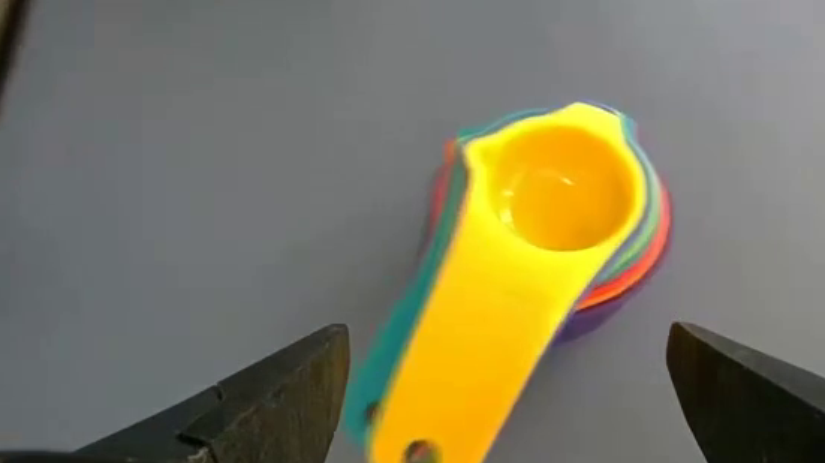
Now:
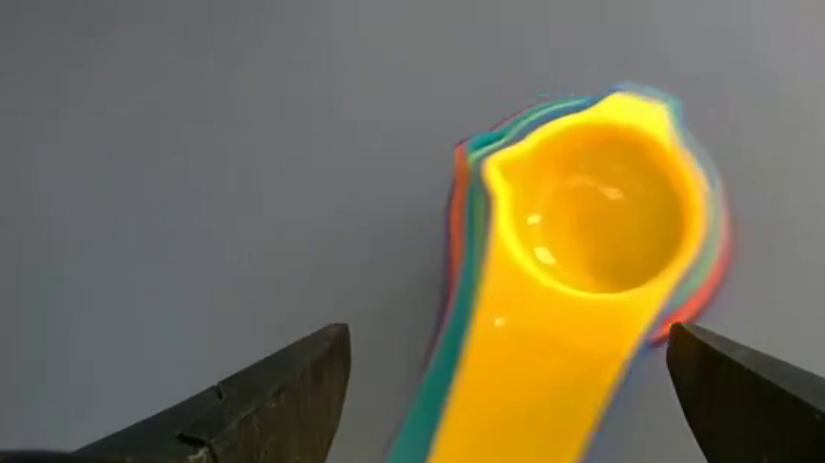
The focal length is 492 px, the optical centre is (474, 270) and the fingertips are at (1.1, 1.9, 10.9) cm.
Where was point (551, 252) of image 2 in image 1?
[517, 221]
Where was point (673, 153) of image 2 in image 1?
[619, 150]
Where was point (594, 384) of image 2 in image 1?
[545, 322]
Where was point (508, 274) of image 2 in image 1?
[478, 229]
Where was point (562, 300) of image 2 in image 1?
[521, 252]
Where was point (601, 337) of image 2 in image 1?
[552, 284]
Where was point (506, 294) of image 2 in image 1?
[475, 244]
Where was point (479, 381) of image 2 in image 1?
[443, 315]
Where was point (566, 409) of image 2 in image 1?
[519, 340]
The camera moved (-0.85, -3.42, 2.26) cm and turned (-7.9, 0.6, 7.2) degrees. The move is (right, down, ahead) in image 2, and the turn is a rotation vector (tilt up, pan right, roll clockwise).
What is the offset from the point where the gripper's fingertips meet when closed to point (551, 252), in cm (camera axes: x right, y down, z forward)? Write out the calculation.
Match in image 1: (517, 221)
Lens distortion: small
With the camera's turn undone = (517, 221) rotated by (7.9, -0.6, -7.2) degrees = (502, 146)
Shift in y = 146 − 252 = -106 px
Pixels from centre = 146 − 270 = -124 px
Depth = (focal length × move down − pixels from centre × move ahead) ÷ shift = (492 × (-3.42) − (-124) × 2.26) ÷ (-106) = (-1682.64 − (-280.24)) ÷ (-106) = -1402.4 ÷ (-106) = 13.2 cm
Right of the camera = (x − centre x) × depth ÷ focal length = (551 − 474) × 13.2 ÷ 492 = 2.1 cm
Down from the camera = (y − centre y) × depth ÷ focal length = (252 − 270) × 13.2 ÷ 492 = -0.5 cm
Offset = (right, down, depth) − fingertips = (2.1, -0.5, 13.2) − (1.1, 1.9, 10.9) = (1.0, -2.4, 2.3) cm
Between the fingers? no
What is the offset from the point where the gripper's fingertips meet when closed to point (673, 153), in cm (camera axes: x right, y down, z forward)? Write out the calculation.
Match in image 1: (619, 150)
Lens distortion: small
With the camera's turn undone = (619, 150) rotated by (7.9, -0.6, -7.2) degrees = (599, 58)
Shift in y = 58 − 153 = -95 px
Pixels from centre = 58 − 270 = -212 px
Depth = (focal length × move down − pixels from centre × move ahead) ÷ shift = (492 × (-3.42) − (-212) × 2.26) ÷ (-95) = (-1682.64 − (-479.12)) ÷ (-95) = -1203.52 ÷ (-95) = 12.7 cm
Right of the camera = (x − centre x) × depth ÷ focal length = (673 − 474) × 12.7 ÷ 492 = 5.1 cm
Down from the camera = (y − centre y) × depth ÷ focal length = (153 − 270) × 12.7 ÷ 492 = -3.0 cm
Offset = (right, down, depth) − fingertips = (5.1, -3.0, 12.7) − (1.1, 1.9, 10.9) = (4.0, -4.9, 1.8) cm
Between the fingers? no
